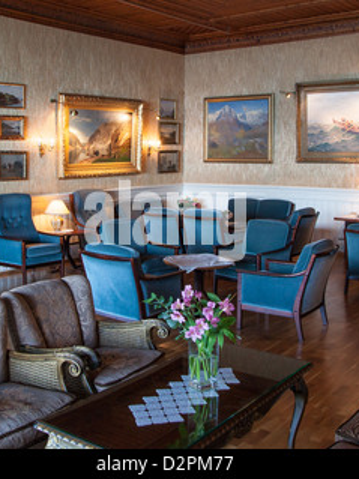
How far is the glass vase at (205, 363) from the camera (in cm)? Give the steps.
Edge pixels: (195, 343), (194, 387)
Physical size ~ 24.4 cm
Apparent size = sqrt((195 - 194)**2 + (387 - 343)**2) = 44 px
Focal length ~ 620 px
Depth = focal length * physical size / apparent size = 620 * 24.4 / 44 = 343.8 cm
